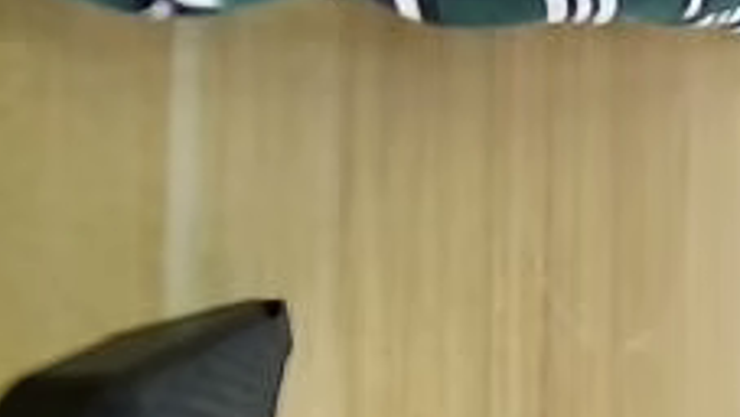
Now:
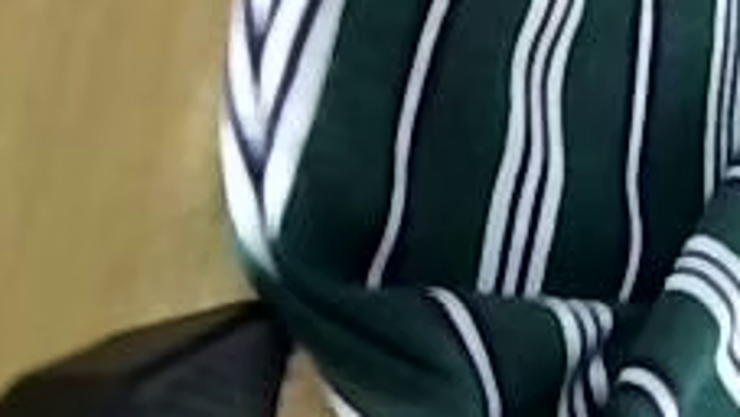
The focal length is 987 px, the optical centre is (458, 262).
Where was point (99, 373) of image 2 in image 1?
on the gripper
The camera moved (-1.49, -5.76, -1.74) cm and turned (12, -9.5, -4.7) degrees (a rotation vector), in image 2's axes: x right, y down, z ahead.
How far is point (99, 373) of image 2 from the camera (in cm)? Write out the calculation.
Match in image 1: it moves with the camera, so can't triangulate
Depth ≈ 7.3 cm
